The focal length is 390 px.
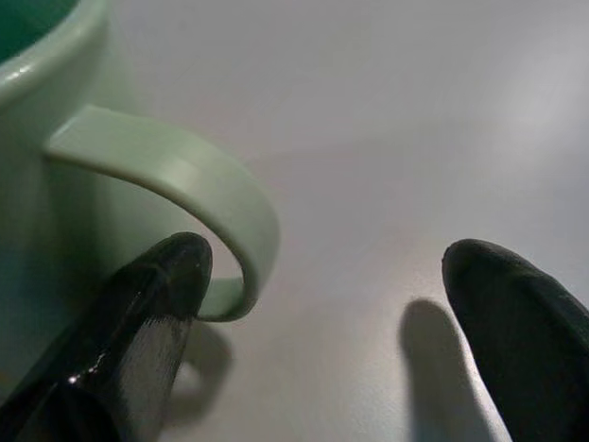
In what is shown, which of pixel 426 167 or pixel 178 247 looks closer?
pixel 178 247

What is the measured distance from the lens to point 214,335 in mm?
113

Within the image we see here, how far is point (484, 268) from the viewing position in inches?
3.37

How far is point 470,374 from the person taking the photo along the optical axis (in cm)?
10.3

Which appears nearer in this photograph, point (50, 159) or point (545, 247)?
point (50, 159)

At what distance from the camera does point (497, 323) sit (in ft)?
0.261

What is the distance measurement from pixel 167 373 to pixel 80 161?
4.3 centimetres

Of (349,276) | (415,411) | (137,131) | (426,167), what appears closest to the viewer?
(137,131)

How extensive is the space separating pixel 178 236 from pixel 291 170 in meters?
0.077

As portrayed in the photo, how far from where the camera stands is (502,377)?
78 millimetres

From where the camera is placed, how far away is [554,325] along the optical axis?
0.064 metres

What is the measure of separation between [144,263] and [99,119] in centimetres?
2.8

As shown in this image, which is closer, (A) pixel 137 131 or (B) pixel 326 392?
(A) pixel 137 131

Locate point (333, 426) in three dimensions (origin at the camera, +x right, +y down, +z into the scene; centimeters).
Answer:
(1.0, 5.2, 9.7)

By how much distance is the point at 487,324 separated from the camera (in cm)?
8.3

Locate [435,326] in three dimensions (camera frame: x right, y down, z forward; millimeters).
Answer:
(41, 31, 112)

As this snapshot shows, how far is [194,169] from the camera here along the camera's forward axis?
0.068 meters

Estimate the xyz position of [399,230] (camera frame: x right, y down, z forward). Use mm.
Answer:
(37, 4, 135)

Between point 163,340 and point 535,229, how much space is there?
127 millimetres

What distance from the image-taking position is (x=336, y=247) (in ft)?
0.430

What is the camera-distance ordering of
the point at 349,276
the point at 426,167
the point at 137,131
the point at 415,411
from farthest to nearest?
the point at 426,167 > the point at 349,276 > the point at 415,411 > the point at 137,131

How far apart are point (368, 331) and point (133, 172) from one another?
0.079 meters
